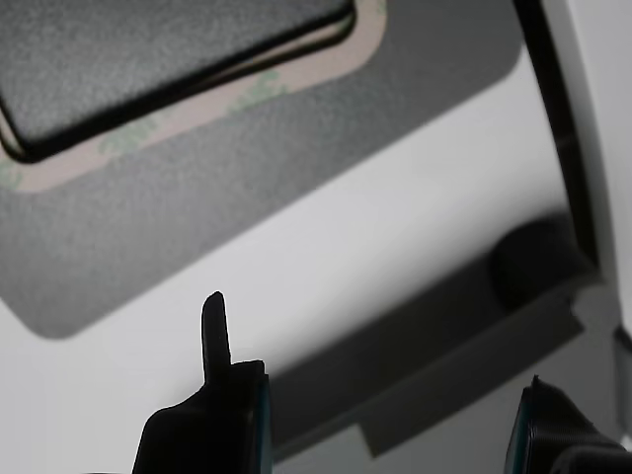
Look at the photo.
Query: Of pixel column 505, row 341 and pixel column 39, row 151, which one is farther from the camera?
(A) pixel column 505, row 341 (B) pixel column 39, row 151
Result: (A)
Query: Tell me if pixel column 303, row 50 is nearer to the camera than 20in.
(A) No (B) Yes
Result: (B)
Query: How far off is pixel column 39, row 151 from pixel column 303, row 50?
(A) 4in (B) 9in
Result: (A)
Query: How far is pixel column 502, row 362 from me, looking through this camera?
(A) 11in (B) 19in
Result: (A)
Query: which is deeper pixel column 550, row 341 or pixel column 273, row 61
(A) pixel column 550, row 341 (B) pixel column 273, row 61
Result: (A)
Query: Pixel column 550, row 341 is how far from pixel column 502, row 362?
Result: 1in
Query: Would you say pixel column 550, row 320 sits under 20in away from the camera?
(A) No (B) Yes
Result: (B)
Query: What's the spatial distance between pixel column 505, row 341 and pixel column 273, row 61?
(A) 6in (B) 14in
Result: (A)
